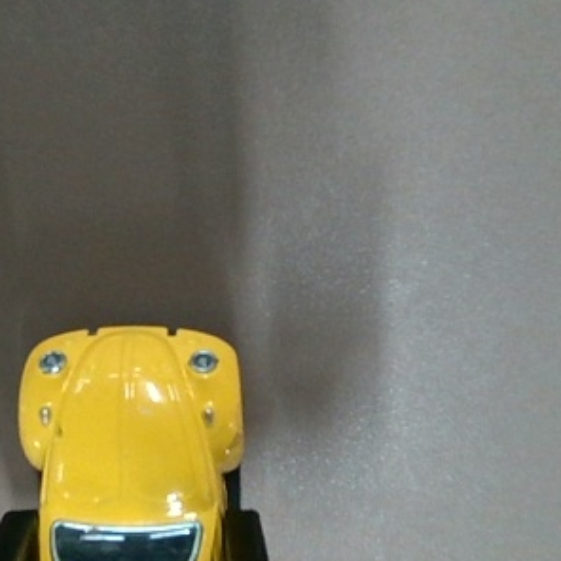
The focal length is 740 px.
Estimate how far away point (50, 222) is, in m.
0.159
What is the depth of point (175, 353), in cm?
13.7
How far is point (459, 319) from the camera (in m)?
0.158
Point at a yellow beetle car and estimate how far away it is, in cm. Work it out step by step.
Location: (131, 408)
Endpoints: (40, 527), (220, 527)
Size in pixels = 220 - 40 = 180 px
Real size: about 3.2 cm
Distance from the camera = focal length * real size / size in pixels = 740 * 3.2 / 180 = 13.2 cm
